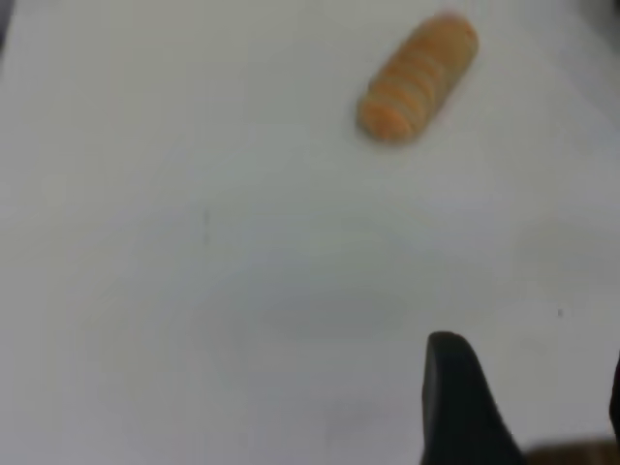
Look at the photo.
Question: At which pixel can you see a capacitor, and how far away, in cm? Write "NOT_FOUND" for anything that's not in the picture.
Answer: NOT_FOUND

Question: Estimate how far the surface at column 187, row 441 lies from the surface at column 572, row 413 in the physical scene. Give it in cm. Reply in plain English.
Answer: About 27.5 cm apart.

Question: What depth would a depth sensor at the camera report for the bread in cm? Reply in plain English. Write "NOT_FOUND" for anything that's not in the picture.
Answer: It's 52.2 cm away.

